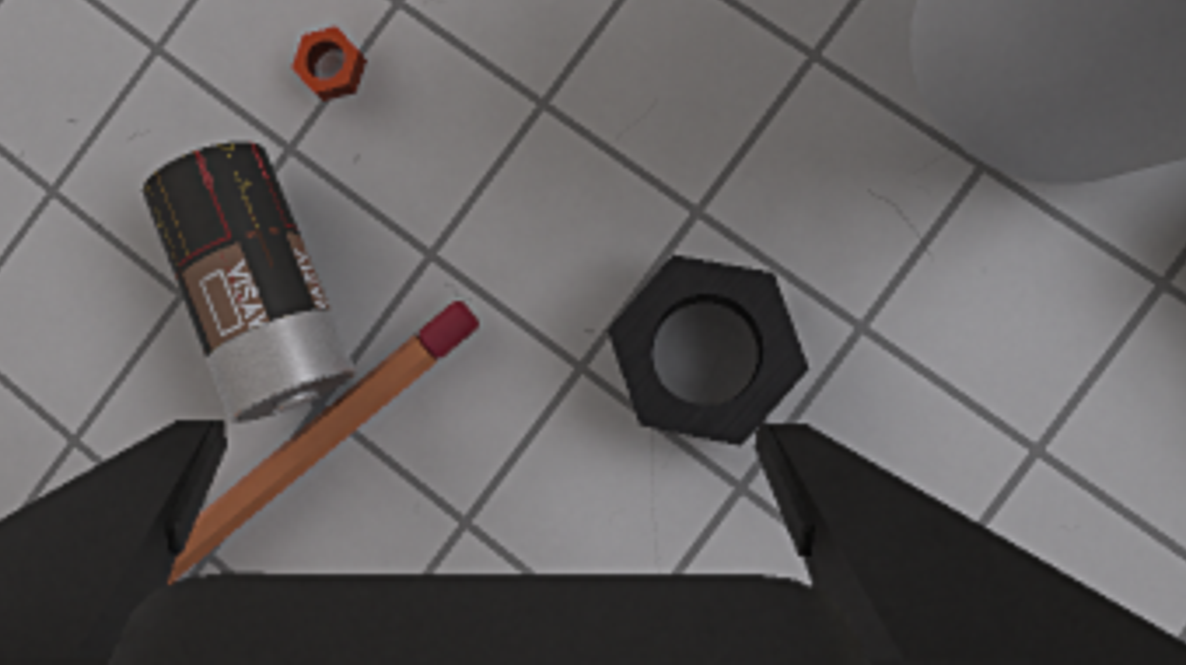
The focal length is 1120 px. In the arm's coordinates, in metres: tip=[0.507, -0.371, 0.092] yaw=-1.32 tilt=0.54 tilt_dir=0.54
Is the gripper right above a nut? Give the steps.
Nut: pixel (708, 285)
Spot straight below the gripper: (554, 426)
Offset right in the picture ≈ 0.030 m
Offset up in the picture ≈ 0.026 m
Picture right, in the arm's axes = (cos(yaw), sin(yaw)) = (cos(-1.32), sin(-1.32)) = (0.248, -0.969)
Picture up, in the arm's axes = (-sin(yaw), cos(yaw)) = (0.969, 0.248)
Move = offset right · picture right + offset up · picture up = 0.030 · (0.248, -0.969) + 0.026 · (0.969, 0.248) = (0.033, -0.023) m
Target = tip + move = (0.507, -0.371) + (0.033, -0.023) = (0.540, -0.394) m
Length of the move = √(0.033² + (-0.023)²) = 0.040 m
Lined up (within 0.02 m)? 0.040 ≥ 0.02, so no
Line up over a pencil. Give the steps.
Pencil: pixel (327, 432)
Spot straight below the gripper: (554, 426)
Offset right in the picture ≈ -0.046 m
Offset up in the picture ≈ -0.002 m
Picture right, in the arm's axes = (cos(yaw), sin(yaw)) = (cos(-1.32), sin(-1.32)) = (0.248, -0.969)
Picture up, in the arm's axes = (-sin(yaw), cos(yaw)) = (0.969, 0.248)
Move = offset right · picture right + offset up · picture up = -0.046 · (0.248, -0.969) + (-0.002) · (0.969, 0.248) = (-0.013, 0.044) m
Target = tip + move = (0.507, -0.371) + (-0.013, 0.044) = (0.494, -0.327) m
Length of the move = √((-0.013)² + 0.044²) = 0.046 m
Lined up to begin with (within 0.02 m)? 0.046 ≥ 0.02, so no
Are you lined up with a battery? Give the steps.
Battery: pixel (246, 281)
Spot straight below the gripper: (554, 426)
Offset right in the picture ≈ -0.056 m
Offset up in the picture ≈ 0.027 m
Picture right, in the arm's axes = (cos(yaw), sin(yaw)) = (cos(-1.32), sin(-1.32)) = (0.248, -0.969)
Picture up, in the arm's axes = (-sin(yaw), cos(yaw)) = (0.969, 0.248)
Move = offset right · picture right + offset up · picture up = -0.056 · (0.248, -0.969) + 0.027 · (0.969, 0.248) = (0.012, 0.061) m
Target = tip + move = (0.507, -0.371) + (0.012, 0.061) = (0.519, -0.310) m
Length of the move = √(0.012² + 0.061²) = 0.062 m
Lined up (within 0.02 m)? 0.062 ≥ 0.02, so no
